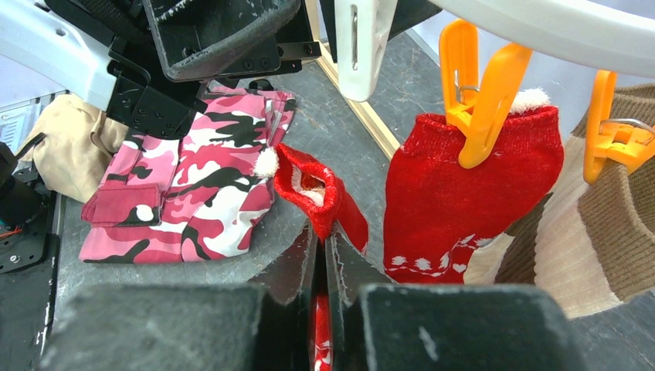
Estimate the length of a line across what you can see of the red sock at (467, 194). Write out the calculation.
Physical span ≈ 7.6 cm
Endpoints: (386, 194), (544, 194)
Apparent span = 544 - 386 = 158 px
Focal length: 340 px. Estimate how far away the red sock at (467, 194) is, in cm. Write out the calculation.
Depth = focal length * physical span / apparent span = 340 * 7.6 / 158 = 16.4 cm
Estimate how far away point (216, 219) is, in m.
0.452
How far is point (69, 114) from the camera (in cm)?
56.1
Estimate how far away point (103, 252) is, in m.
0.452
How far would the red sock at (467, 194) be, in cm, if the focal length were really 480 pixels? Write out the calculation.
Depth = focal length * physical span / apparent span = 480 * 7.6 / 158 = 23.1 cm
